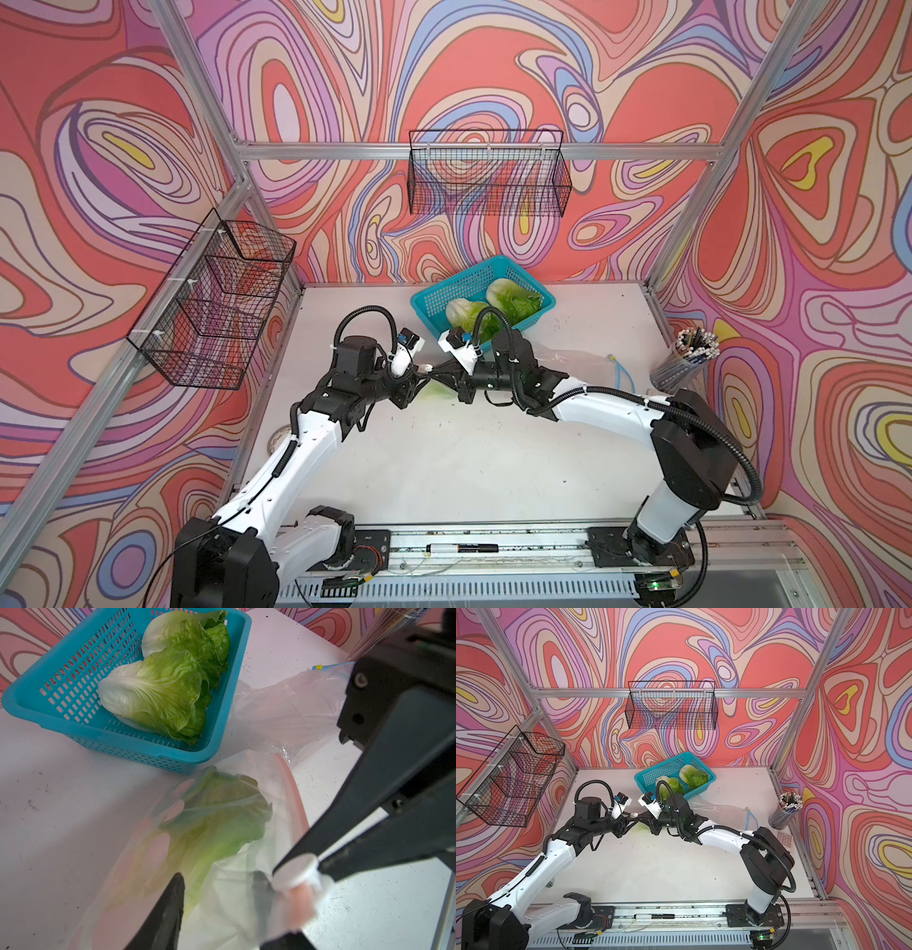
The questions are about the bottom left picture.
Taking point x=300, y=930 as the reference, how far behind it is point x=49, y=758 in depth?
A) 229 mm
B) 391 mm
A
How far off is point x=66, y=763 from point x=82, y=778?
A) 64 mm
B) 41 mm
B
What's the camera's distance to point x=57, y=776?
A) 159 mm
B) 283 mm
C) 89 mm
B
